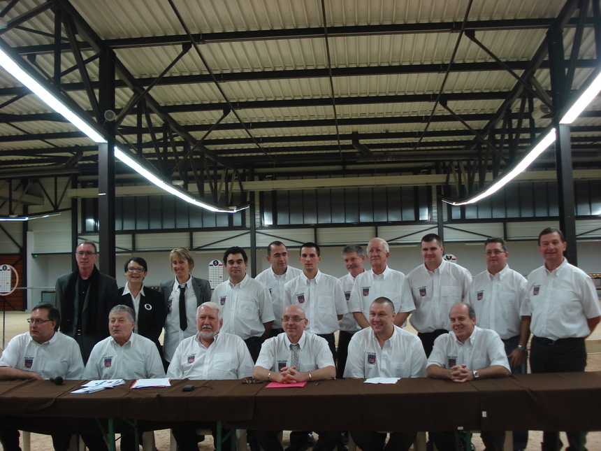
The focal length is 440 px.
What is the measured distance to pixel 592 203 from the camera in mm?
17516

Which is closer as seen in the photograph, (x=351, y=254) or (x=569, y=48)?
(x=351, y=254)

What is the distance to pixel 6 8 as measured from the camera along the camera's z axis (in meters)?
4.99

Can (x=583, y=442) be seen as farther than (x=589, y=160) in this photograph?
No

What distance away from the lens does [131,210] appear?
1886 cm

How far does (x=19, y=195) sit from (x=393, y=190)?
1501 centimetres

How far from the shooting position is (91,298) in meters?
4.61

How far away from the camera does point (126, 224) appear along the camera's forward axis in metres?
18.8

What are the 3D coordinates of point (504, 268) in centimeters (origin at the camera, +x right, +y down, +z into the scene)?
(211, 44, 454)

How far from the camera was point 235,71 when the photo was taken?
8.23 meters

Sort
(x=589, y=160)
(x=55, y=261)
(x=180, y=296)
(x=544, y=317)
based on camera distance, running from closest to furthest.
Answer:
(x=544, y=317) < (x=180, y=296) < (x=589, y=160) < (x=55, y=261)

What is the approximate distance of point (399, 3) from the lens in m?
6.15

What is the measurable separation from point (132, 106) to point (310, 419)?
5.96 meters

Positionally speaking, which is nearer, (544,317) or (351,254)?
(544,317)

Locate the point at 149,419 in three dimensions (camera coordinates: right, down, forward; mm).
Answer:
(-1087, 1390, 3154)

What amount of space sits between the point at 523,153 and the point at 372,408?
5.81m

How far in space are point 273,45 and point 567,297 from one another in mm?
5715

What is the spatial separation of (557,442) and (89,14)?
7.37m

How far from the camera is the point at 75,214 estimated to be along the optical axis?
62.1ft

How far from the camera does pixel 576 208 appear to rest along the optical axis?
17609mm

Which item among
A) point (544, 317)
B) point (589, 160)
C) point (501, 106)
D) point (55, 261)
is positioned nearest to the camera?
point (544, 317)

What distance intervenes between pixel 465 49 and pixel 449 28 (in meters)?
1.29

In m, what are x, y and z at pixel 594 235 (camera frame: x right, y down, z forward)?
(11.67, 0.42, 17.44)
